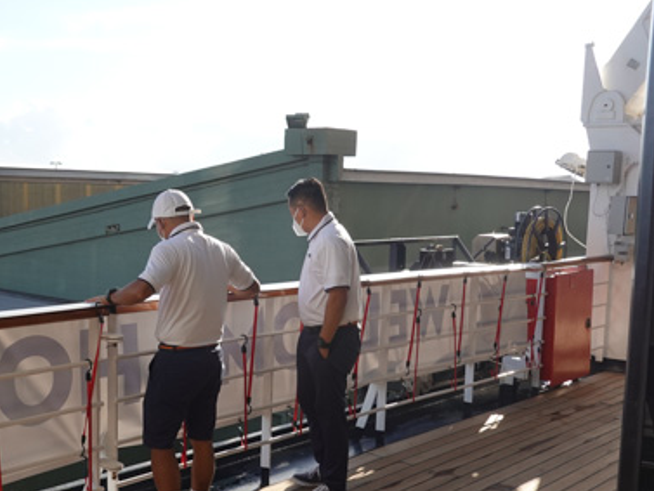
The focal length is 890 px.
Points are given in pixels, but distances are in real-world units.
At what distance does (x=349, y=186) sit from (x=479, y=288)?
3.94 m

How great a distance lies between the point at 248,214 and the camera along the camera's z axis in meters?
11.7

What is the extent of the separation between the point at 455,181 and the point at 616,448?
7819 mm

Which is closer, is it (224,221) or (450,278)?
(450,278)

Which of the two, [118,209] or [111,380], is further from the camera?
[118,209]

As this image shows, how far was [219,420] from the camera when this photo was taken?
5.41 metres

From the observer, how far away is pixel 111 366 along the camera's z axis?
4531 millimetres

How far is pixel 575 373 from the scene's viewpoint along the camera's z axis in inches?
341

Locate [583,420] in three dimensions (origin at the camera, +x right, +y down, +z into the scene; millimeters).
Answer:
(2036, 1409, 7339)

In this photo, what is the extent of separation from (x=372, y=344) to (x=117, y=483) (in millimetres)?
2601

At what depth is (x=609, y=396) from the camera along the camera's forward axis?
825cm

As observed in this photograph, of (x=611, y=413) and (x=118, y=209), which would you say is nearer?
(x=611, y=413)

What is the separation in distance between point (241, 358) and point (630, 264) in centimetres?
542

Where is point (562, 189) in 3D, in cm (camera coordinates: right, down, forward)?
(428, -100, 1702)

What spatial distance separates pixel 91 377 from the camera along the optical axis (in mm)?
4416

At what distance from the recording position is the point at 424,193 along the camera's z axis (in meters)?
13.1

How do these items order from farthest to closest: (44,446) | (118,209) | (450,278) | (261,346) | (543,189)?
(543,189), (118,209), (450,278), (261,346), (44,446)

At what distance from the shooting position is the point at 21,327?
4129 mm

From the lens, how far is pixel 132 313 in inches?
185

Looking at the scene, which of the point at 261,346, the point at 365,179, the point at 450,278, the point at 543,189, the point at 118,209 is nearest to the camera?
the point at 261,346

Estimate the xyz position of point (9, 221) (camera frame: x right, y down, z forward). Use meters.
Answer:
(-5.81, -0.46, 15.80)

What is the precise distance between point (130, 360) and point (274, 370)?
3.87 feet

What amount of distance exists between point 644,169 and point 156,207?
99.4 inches
